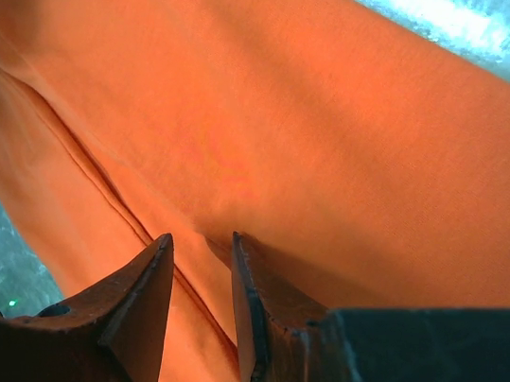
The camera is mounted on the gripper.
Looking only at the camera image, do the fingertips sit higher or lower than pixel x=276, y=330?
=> higher
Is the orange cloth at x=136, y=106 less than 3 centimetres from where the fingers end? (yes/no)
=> no
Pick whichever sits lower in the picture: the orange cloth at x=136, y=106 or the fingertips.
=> the fingertips
